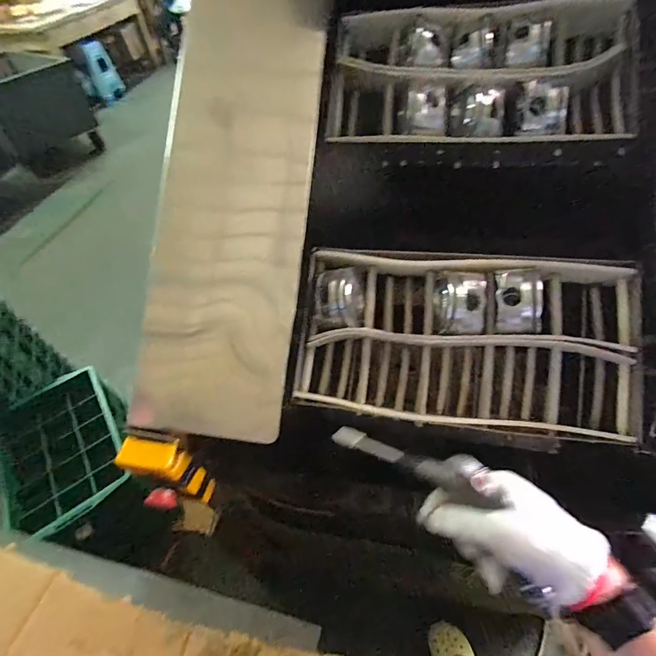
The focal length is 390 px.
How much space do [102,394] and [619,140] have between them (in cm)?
150.5

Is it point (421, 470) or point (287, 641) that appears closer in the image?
point (421, 470)

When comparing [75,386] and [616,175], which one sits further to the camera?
[75,386]

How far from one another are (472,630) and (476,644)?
2.9 cm

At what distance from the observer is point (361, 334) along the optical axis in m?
0.53

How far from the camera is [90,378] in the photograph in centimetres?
134.6

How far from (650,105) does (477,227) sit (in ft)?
0.84

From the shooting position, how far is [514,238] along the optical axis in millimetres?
597

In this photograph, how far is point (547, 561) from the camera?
0.955ft

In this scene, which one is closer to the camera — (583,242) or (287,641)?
(287,641)

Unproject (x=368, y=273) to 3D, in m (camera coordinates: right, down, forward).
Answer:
(0.059, -0.078, 0.545)

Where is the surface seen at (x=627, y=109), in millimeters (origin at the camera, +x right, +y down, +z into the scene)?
(413, -300, 508)

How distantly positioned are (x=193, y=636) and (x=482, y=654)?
95.5 cm

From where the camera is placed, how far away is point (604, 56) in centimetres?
50.4

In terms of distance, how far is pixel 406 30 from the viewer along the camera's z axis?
1.904 ft

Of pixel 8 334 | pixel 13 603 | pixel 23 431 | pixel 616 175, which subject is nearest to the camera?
pixel 616 175

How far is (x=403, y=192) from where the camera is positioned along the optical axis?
24.30 inches

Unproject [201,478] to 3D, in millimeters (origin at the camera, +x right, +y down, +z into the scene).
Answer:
(-177, 213, 561)

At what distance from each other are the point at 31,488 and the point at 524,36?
163.4 centimetres

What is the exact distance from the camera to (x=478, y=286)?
0.48 m

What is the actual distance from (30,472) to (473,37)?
1.59 meters

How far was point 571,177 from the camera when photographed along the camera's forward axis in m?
0.54

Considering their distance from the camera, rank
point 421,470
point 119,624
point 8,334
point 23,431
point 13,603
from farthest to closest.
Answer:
point 8,334
point 23,431
point 13,603
point 119,624
point 421,470
